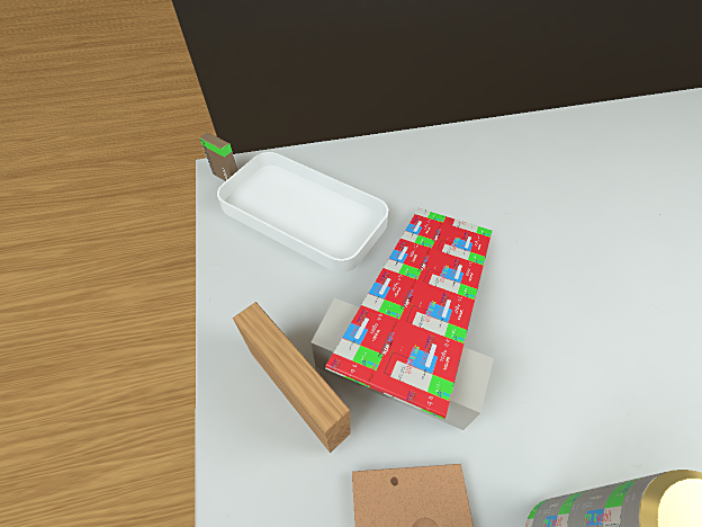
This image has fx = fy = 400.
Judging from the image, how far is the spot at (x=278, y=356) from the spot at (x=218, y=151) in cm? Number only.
25.2
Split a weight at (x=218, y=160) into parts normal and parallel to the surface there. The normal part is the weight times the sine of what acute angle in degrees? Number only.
0
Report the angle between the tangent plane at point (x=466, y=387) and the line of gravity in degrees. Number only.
90
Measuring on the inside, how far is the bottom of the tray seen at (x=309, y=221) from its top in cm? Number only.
1.7
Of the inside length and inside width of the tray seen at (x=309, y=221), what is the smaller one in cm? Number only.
8.6
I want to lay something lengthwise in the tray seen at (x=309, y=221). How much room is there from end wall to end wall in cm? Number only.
16.7
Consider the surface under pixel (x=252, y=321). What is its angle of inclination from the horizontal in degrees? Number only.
0
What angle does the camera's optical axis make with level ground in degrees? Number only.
54
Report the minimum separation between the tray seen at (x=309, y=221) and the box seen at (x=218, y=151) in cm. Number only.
0.5
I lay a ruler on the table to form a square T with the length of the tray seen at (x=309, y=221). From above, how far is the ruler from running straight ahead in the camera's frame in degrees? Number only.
32
